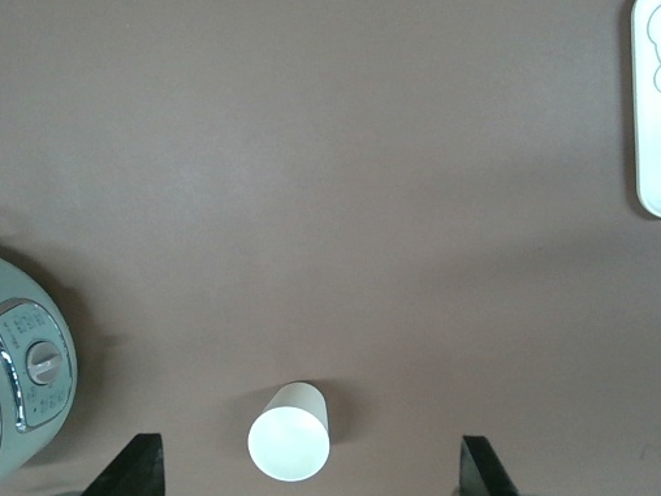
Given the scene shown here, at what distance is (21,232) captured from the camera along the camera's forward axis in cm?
53.8

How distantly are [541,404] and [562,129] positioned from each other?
0.28 metres

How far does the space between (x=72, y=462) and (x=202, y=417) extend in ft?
0.55

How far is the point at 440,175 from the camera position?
501 mm

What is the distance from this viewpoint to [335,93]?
0.50 metres

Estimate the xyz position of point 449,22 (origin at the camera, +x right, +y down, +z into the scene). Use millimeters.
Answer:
(112, -212, 480)

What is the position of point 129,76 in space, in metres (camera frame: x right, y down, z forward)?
(-0.197, -0.169, 0.508)

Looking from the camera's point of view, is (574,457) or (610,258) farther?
(574,457)

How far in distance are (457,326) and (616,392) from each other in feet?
0.61

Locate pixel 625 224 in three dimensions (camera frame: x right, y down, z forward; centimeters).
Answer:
(29.5, -2.3, 49.5)

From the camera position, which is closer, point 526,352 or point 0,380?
point 0,380

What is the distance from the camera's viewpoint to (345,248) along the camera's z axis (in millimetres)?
517

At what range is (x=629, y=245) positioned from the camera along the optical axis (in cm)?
49.7

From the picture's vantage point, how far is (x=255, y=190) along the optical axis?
0.52 m

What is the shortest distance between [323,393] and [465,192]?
260 mm

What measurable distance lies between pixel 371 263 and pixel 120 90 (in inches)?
11.95

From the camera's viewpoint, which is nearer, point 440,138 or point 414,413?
point 440,138

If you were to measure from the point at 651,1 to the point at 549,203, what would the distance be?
7.88 inches

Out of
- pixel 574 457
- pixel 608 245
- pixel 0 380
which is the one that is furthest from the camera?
pixel 574 457

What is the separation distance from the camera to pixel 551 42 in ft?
1.56

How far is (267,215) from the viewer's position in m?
0.52

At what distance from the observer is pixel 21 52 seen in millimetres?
511

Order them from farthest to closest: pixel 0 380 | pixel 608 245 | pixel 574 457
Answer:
1. pixel 574 457
2. pixel 608 245
3. pixel 0 380
